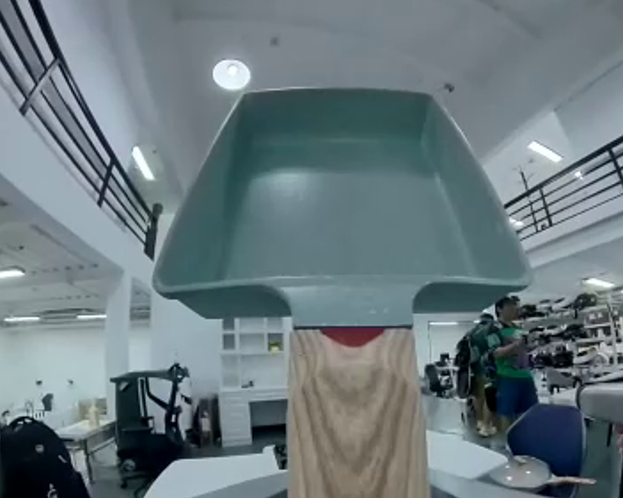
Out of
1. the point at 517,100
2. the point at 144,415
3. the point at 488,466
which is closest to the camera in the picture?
the point at 488,466

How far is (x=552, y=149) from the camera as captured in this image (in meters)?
4.700

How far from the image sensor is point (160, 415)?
2442 millimetres

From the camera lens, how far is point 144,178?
6.551 m

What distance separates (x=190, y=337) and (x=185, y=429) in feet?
4.458

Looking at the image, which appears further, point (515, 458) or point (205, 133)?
point (205, 133)

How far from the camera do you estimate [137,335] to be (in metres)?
5.804

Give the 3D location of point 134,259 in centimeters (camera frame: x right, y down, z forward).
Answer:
(-247.8, 3.1, 354.7)

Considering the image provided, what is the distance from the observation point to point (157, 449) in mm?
1717

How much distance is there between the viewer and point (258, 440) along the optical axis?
120.29 inches

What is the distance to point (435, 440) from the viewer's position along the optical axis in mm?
851

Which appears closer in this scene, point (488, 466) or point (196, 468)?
point (488, 466)

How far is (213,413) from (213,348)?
976 millimetres

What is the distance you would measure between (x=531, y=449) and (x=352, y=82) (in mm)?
5768

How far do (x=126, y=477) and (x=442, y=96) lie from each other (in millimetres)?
6924

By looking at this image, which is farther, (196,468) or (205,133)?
(205,133)

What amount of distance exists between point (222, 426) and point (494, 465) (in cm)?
340.6

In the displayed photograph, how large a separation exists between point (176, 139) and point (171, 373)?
15.582ft

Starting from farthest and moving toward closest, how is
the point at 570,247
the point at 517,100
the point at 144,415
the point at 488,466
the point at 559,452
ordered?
the point at 517,100 > the point at 570,247 > the point at 144,415 > the point at 559,452 > the point at 488,466

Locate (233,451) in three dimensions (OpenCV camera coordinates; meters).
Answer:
(-1.068, 2.401, 2.649)

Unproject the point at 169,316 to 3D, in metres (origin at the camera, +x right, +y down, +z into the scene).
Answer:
(-2.221, 0.934, 3.896)

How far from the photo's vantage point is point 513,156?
5125mm

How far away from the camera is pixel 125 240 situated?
333.2cm
